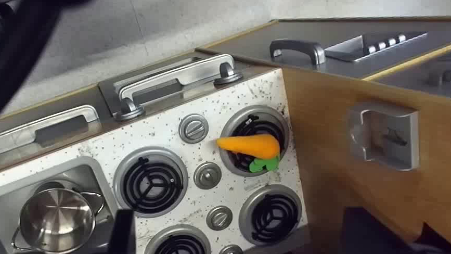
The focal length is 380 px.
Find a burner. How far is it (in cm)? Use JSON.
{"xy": [270, 214], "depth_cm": 73.7}
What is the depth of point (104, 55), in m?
1.12
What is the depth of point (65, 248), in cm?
69.2
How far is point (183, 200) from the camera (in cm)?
70.7
